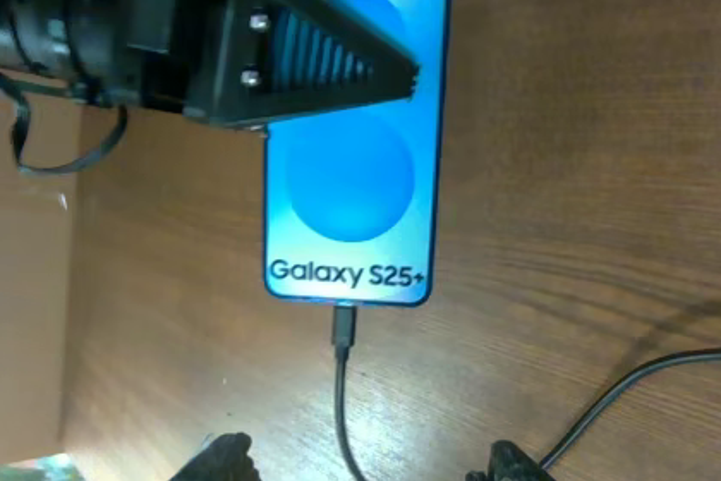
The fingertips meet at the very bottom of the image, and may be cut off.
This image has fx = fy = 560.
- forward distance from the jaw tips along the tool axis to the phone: 6.3 inches
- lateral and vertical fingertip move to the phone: 0.3 inches left, then 0.5 inches up
